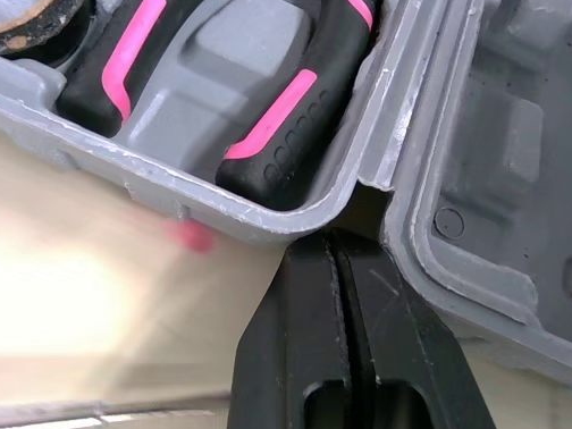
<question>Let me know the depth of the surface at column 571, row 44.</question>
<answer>13.3 centimetres</answer>
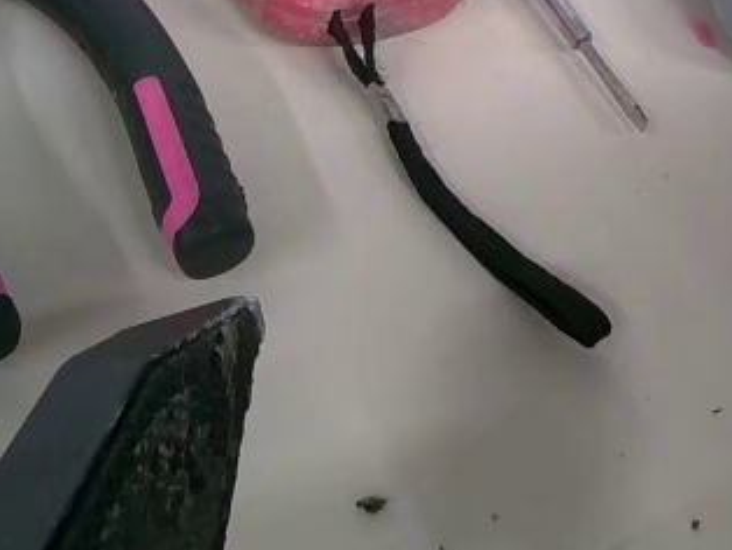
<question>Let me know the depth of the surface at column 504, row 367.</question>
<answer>15.8 centimetres</answer>
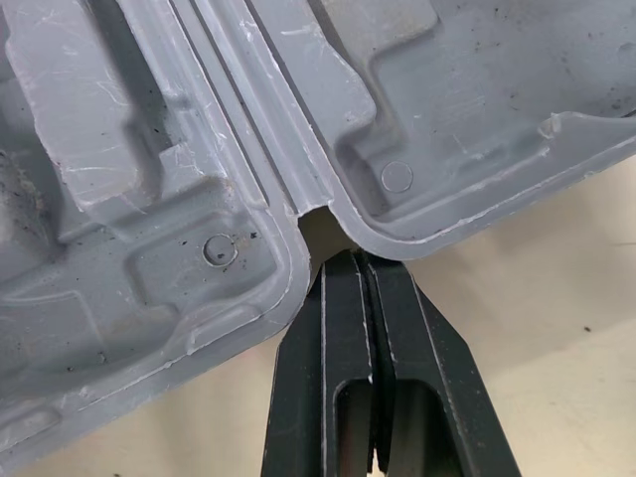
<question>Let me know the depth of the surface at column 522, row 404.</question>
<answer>10.8 centimetres</answer>
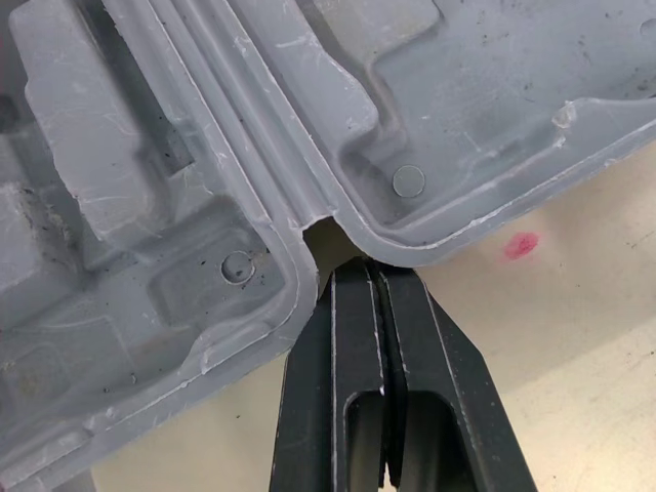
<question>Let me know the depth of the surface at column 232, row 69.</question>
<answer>8.9 centimetres</answer>
